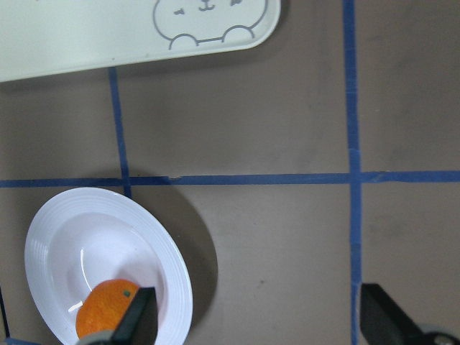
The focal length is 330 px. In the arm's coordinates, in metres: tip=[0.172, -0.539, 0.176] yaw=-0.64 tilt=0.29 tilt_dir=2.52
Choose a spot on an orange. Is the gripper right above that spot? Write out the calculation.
Orange: pixel (101, 313)
Spot straight below the gripper: (295, 210)
Error right in the image ≈ -0.189 m
Error up in the image ≈ -0.102 m
Image right, in the arm's axes = (cos(yaw), sin(yaw)) = (cos(-0.64), sin(-0.64)) = (0.802, -0.597)
Image up, in the arm's axes = (-sin(yaw), cos(yaw)) = (0.597, 0.802)
Move = error right × image right + error up × image up = -0.189 × (0.802, -0.597) + (-0.102) × (0.597, 0.802) = (-0.212, 0.031) m
Goal = tip + move = (0.172, -0.539) + (-0.212, 0.031) = (-0.040, -0.508) m
Distance to move = √((-0.212)² + 0.031²) = 0.214 m
Lined up (within 0.02 m)? 0.214 ≥ 0.02, so no
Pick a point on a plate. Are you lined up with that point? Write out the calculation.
Plate: pixel (91, 236)
Spot straight below the gripper: (295, 210)
Error right in the image ≈ -0.239 m
Error up in the image ≈ -0.042 m
Image right, in the arm's axes = (cos(yaw), sin(yaw)) = (cos(-0.64), sin(-0.64)) = (0.802, -0.597)
Image up, in the arm's axes = (-sin(yaw), cos(yaw)) = (0.597, 0.802)
Move = error right × image right + error up × image up = -0.239 × (0.802, -0.597) + (-0.042) × (0.597, 0.802) = (-0.217, 0.109) m
Goal = tip + move = (0.172, -0.539) + (-0.217, 0.109) = (-0.045, -0.430) m
Distance to move = √((-0.217)² + 0.109²) = 0.243 m
Lined up (within 0.02 m)? 0.243 ≥ 0.02, so no
